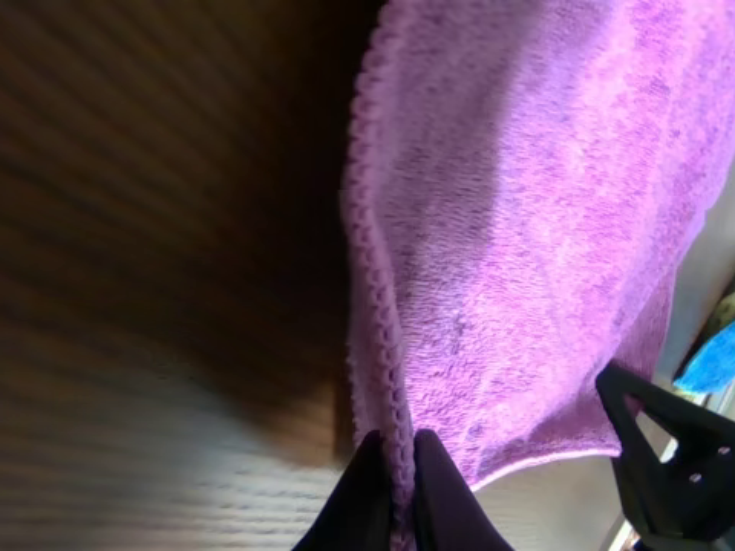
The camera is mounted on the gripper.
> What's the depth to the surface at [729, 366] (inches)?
Around 21.7 inches
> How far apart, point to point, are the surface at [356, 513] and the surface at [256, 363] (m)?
Around 0.036 metres
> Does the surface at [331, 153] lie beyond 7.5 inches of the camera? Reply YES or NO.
NO
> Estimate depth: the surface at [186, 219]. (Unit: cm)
Around 7.0 centimetres
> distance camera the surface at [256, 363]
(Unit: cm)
Around 9.1 centimetres
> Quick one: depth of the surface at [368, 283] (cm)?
Around 8.8 centimetres
